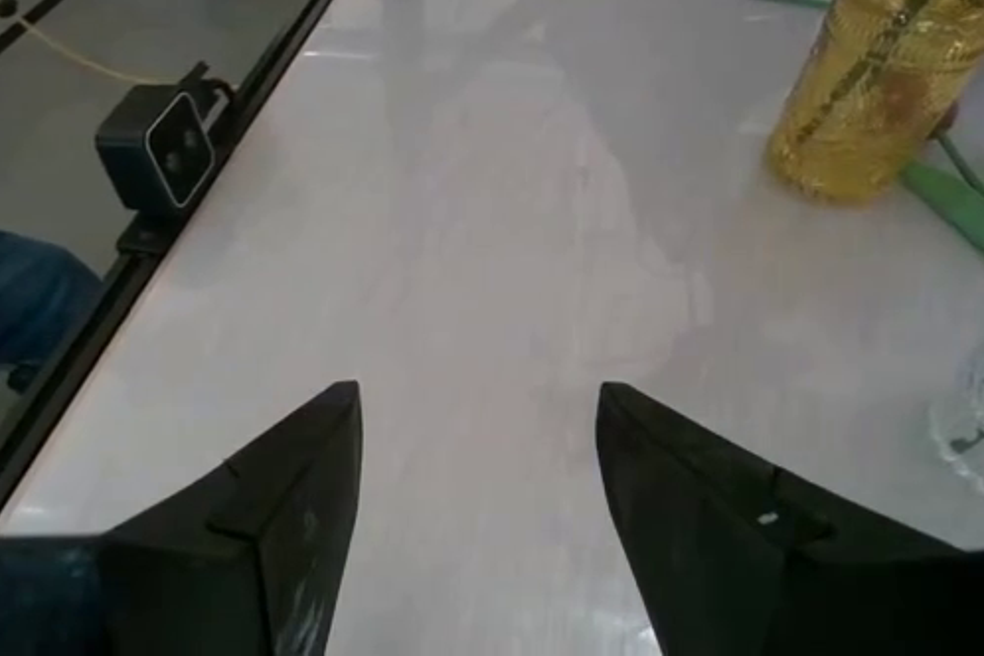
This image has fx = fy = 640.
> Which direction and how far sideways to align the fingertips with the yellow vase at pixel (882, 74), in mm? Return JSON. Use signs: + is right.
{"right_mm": 184}
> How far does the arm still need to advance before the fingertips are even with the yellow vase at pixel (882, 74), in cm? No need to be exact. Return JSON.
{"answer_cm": 19}
